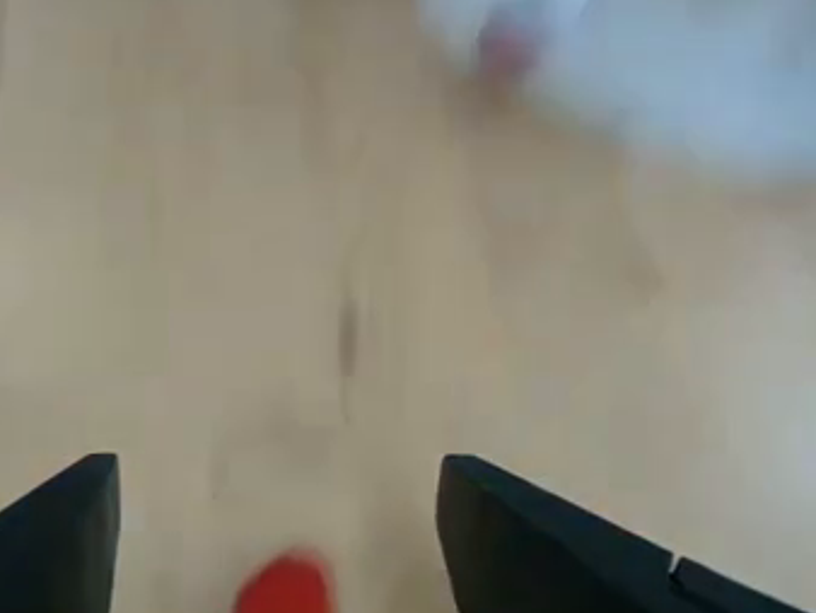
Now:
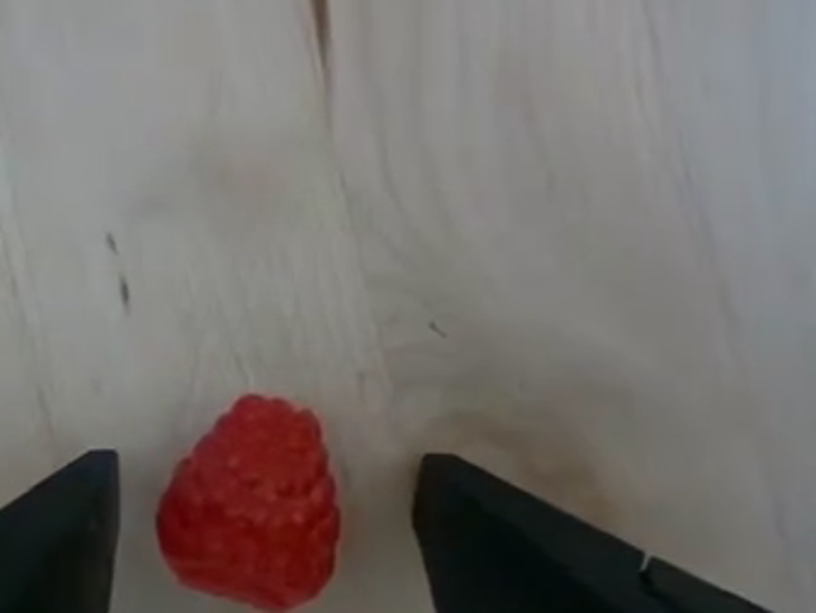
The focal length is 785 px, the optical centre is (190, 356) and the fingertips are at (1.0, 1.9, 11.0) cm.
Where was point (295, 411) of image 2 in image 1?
[317, 567]
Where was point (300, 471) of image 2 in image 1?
[318, 593]
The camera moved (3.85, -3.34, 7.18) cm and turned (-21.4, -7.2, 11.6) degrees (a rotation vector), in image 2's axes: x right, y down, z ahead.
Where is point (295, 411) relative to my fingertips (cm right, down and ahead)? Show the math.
In image 1: (317, 567)
Lens distortion: small
Corrected for the turn = (317, 567) rotated by (21.4, 7.2, -11.6) degrees = (428, 232)
Shift in y = 232 - 411 = -179 px
Pixels from centre = 232 - 356 = -124 px
Depth = (focal length * move down - pixels from centre * move ahead) / shift = (785 * (-3.34) - (-124) * 7.18) / (-179) = (-2621.9 - (-890.32)) / (-179) = -1731.58 / (-179) = 9.7 cm
Right of the camera = (x - centre x) * depth / focal length = (295 - 190) * 9.7 / 785 = 1.3 cm
Down from the camera = (y - centre y) * depth / focal length = (411 - 356) * 9.7 / 785 = 0.7 cm
Offset = (right, down, depth) - fingertips = (1.3, 0.7, 9.7) - (1.0, 1.9, 11.0) = (0.3, -1.2, -1.3) cm
Between the fingers? maybe
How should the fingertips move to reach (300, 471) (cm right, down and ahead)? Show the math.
In image 1: (318, 593)
Lens distortion: small
Corrected for the turn = (318, 593) rotated by (21.4, 7.2, -11.6) degrees = (432, 257)
Shift in y = 257 - 471 = -214 px
Pixels from centre = 257 - 356 = -99 px
Depth = (focal length * move down - pixels from centre * move ahead) / shift = (785 * (-3.34) - (-99) * 7.18) / (-214) = (-2621.9 - (-710.82)) / (-214) = -1911.08 / (-214) = 8.9 cm
Right of the camera = (x - centre x) * depth / focal length = (300 - 190) * 8.9 / 785 = 1.2 cm
Down from the camera = (y - centre y) * depth / focal length = (471 - 356) * 8.9 / 785 = 1.3 cm
Offset = (right, down, depth) - fingertips = (1.2, 1.3, 8.9) - (1.0, 1.9, 11.0) = (0.2, -0.6, -2.1) cm
Between the fingers? maybe
